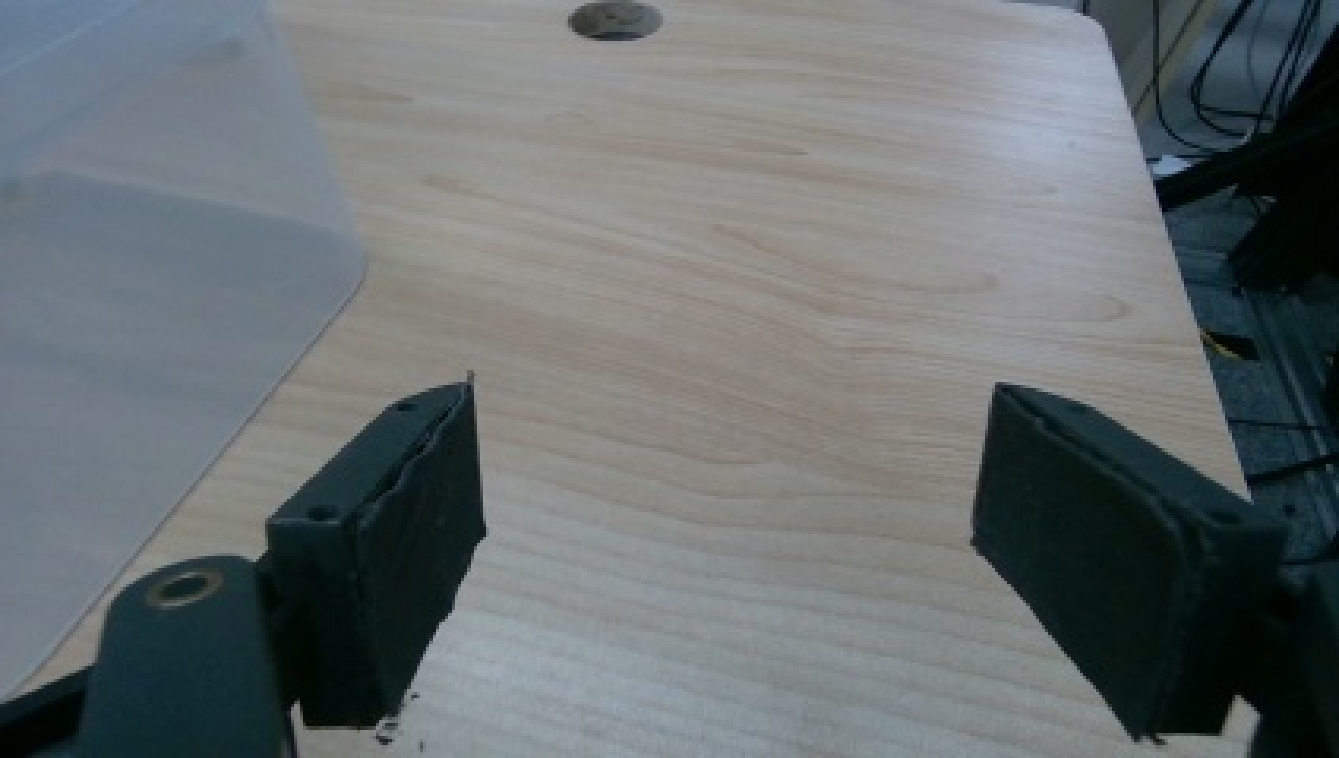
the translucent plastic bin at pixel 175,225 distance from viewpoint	15.8 centimetres
